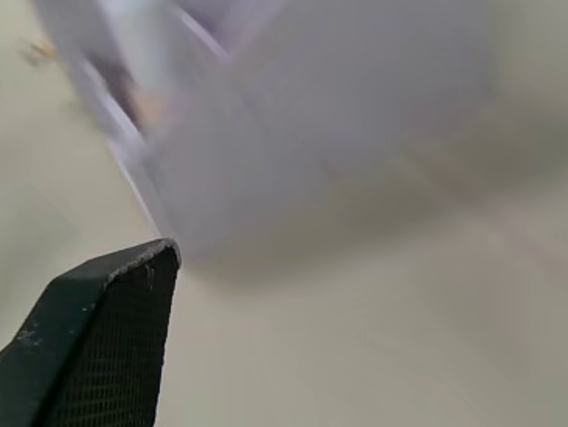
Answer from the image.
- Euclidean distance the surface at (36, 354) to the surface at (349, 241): 23.2 cm
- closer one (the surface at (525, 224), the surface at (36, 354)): the surface at (36, 354)
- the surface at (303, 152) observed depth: 29.3 cm
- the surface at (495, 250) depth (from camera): 26.7 cm
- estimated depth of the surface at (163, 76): 25.2 cm
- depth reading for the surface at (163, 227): 28.9 cm
